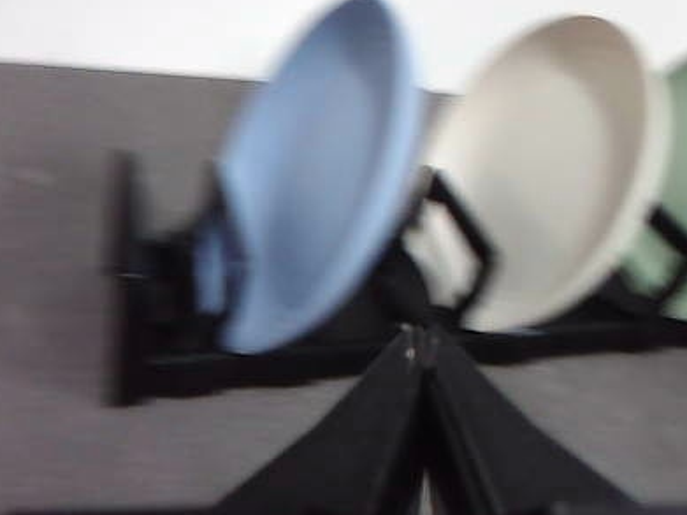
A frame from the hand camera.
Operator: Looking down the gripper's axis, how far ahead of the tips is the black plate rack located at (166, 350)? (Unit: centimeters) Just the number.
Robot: 23.5
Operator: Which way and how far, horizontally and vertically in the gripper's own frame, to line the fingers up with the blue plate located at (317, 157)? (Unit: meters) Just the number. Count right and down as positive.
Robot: [-0.059, 0.065]
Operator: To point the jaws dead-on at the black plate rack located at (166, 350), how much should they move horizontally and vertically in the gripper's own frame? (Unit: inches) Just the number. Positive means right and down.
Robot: [-5.0, 5.5]
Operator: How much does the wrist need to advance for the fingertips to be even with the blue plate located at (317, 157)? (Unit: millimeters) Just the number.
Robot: 314
